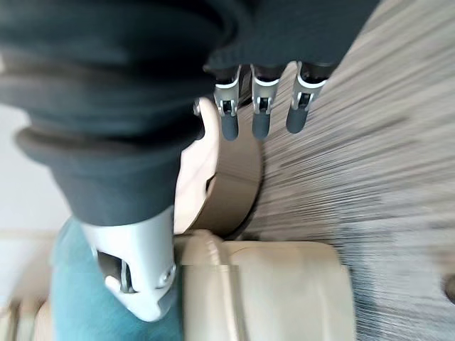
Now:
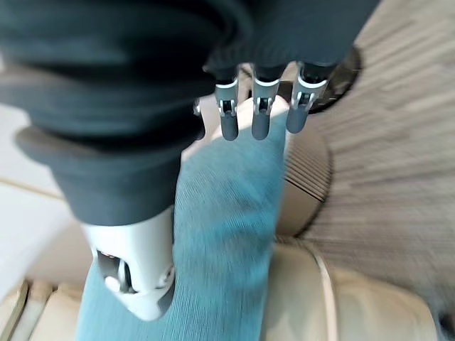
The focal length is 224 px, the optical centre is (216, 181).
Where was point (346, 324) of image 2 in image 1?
[240, 287]
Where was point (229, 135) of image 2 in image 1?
on the gripper
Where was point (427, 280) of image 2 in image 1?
[338, 232]
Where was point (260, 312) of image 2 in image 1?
hidden
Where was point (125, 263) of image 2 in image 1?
on the gripper
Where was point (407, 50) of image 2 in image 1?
hidden
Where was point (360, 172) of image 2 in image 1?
[283, 153]
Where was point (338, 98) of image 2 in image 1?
hidden
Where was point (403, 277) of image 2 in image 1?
[322, 234]
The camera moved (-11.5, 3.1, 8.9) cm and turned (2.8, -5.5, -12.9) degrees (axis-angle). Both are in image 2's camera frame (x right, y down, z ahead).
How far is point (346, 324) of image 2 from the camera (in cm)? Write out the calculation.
In image 1: (240, 287)
Lens distortion: small
Without the rotation = (240, 287) rotated by (-2.8, 5.5, 12.9) degrees = (236, 307)
Disparity in x = 236 - 346 = -110 px
Pixels from centre = 236 - 216 = 20 px
Depth = (focal length · move right - pixels from centre · move ahead) / disparity = (224 · (-11.5) - 20 · 8.9) / (-110) = (-2576 - 178) / (-110) = -2754 / (-110) = 25.0 cm
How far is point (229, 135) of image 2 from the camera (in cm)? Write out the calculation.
In image 1: it moves with the camera, so can't triangulate
Depth by eye ≈ 17.2 cm
